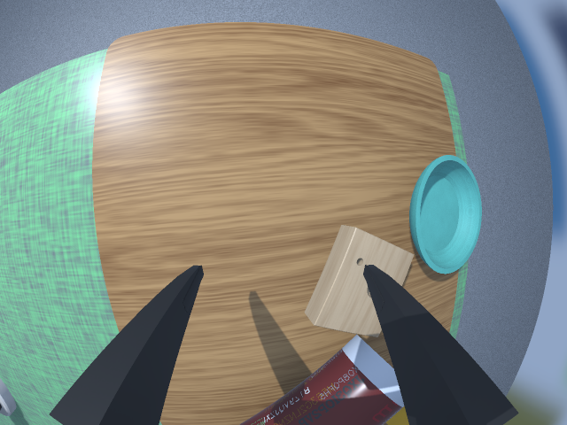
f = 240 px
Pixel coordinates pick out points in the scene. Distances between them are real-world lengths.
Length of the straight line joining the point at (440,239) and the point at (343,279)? 11.4 centimeters
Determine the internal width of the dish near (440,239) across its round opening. 9.0 centimeters
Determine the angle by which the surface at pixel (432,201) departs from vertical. 90 degrees
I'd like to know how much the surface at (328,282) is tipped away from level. 89 degrees
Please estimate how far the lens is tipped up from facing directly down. 13 degrees
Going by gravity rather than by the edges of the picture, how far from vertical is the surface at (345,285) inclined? 90 degrees
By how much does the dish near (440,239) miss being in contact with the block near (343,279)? 0.6 centimeters
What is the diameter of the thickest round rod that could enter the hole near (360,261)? 0.5 centimeters
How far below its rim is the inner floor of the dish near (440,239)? 1.9 centimeters
